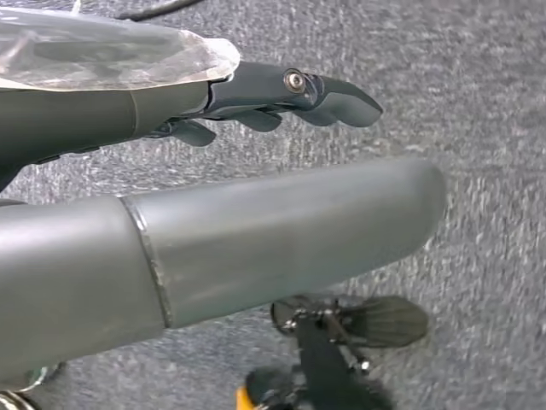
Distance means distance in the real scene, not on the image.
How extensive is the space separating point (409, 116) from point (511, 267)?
0.246m

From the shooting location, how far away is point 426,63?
0.508 meters

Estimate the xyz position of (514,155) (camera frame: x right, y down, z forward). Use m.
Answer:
(0.317, -0.064, 0.482)

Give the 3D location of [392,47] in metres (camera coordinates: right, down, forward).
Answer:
(0.168, -0.222, 0.520)

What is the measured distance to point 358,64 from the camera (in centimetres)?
53.6

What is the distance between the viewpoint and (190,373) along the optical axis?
2.176 ft

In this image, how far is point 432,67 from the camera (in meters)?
0.506

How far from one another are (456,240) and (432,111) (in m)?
0.182

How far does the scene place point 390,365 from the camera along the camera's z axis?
1.809 ft

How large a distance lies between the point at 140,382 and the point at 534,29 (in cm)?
84.9

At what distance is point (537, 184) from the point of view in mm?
476

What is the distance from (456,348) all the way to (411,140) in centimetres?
30.3

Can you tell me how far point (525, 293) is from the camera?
0.488 m

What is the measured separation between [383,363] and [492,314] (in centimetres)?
17.0

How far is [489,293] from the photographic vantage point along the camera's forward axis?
502 millimetres

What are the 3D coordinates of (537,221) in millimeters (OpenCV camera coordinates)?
(345, 22, 479)

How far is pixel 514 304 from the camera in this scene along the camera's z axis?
1.619 ft

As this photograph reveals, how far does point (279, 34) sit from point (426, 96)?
24.1 cm
